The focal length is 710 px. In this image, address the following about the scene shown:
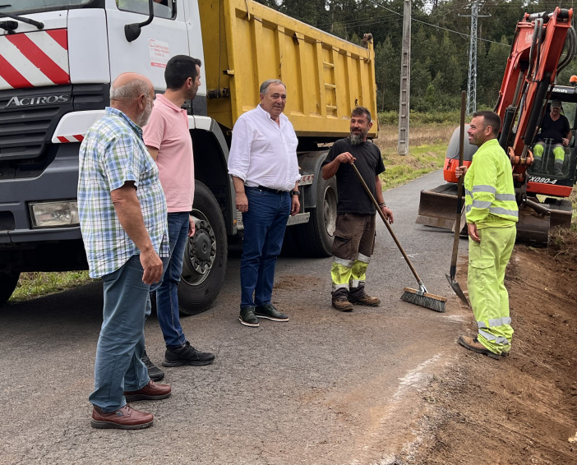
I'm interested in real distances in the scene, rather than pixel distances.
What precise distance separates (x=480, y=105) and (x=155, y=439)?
64306 mm

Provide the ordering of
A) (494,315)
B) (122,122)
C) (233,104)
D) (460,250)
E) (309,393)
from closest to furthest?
(122,122) → (309,393) → (494,315) → (233,104) → (460,250)

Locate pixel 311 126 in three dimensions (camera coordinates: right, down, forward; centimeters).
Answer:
(27, -123, 825)

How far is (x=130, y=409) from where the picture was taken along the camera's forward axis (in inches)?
139

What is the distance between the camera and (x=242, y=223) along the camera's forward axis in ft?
21.4

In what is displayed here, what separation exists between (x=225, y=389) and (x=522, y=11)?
237ft

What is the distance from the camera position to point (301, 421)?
3631 millimetres

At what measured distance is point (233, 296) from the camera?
6.58m

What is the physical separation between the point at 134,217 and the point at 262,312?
262cm

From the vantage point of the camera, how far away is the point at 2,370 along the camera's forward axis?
4427 millimetres

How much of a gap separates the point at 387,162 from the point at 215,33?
16075mm

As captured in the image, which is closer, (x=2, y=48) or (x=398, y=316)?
(x=2, y=48)

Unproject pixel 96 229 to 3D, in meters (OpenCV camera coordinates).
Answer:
(-0.89, -0.01, 3.28)

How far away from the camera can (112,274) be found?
335cm

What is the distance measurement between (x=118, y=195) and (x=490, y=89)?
235 ft

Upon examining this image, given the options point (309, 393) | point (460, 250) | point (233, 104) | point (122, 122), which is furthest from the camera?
point (460, 250)

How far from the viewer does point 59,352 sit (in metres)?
4.81

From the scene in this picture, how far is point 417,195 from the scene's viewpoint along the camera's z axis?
1468 cm

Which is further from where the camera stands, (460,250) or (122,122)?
(460,250)

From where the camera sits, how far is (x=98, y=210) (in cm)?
328

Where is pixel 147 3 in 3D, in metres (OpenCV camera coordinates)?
(-1.01, -1.64, 5.03)

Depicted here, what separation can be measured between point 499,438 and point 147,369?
200 cm

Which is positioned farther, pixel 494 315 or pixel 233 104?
pixel 233 104
